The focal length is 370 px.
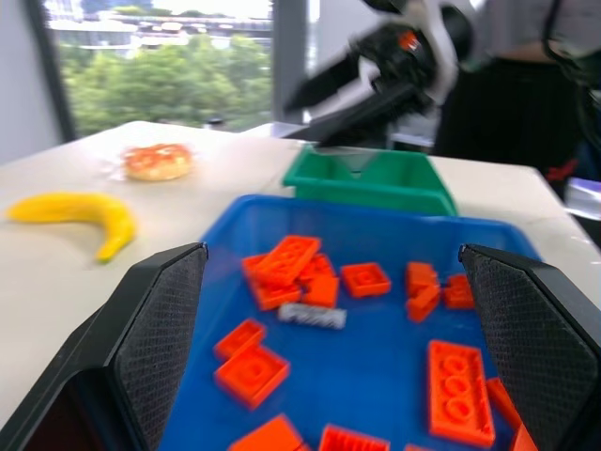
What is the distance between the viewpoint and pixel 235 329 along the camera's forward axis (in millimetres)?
261

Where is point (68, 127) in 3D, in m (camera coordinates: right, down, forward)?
(-0.521, -0.228, 0.797)

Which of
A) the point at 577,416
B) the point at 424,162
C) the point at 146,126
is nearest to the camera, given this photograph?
the point at 577,416

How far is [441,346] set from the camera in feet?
0.782

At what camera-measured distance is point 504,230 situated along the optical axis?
28.6cm

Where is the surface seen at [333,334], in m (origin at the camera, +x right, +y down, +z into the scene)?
(0.021, 0.074, 0.261)

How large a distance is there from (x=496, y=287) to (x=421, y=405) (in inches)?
6.19

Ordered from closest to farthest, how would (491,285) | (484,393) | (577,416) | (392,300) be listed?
(577,416) < (491,285) < (484,393) < (392,300)

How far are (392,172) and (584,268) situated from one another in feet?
0.705

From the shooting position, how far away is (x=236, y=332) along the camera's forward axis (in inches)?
9.57

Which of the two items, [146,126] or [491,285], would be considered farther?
[146,126]

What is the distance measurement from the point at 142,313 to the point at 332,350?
202mm

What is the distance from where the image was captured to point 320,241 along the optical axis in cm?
32.7

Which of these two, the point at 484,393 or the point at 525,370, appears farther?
the point at 484,393

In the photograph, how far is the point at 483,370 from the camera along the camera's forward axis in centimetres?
21.9

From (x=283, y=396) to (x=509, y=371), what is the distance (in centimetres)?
16.5

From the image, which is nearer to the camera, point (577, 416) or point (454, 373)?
point (577, 416)

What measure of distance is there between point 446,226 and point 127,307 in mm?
276

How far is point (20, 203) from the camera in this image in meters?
0.402

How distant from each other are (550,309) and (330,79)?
0.869 feet

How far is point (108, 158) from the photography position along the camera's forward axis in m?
0.596

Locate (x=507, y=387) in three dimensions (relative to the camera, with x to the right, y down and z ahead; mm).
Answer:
(43, 33, 77)

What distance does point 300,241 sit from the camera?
0.320m
